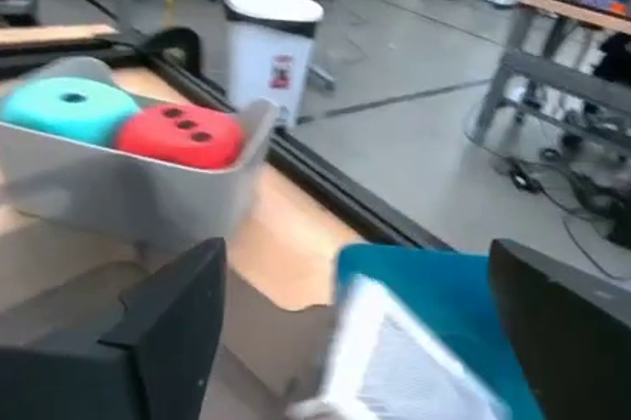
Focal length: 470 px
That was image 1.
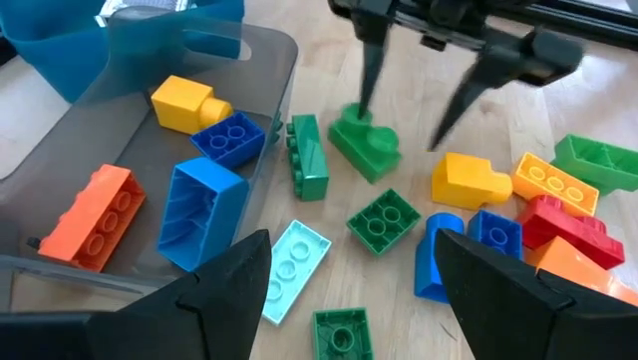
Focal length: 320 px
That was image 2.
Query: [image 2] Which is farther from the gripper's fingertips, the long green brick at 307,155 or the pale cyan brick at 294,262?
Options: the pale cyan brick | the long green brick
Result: the long green brick
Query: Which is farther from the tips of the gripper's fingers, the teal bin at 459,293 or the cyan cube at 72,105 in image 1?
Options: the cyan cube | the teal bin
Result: the cyan cube
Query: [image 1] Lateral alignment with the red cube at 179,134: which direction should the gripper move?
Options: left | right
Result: left
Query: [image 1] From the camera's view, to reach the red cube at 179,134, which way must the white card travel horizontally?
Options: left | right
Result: left
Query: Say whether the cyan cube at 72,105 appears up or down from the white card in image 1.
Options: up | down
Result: up
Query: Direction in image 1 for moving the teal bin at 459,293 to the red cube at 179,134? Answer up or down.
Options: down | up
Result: up
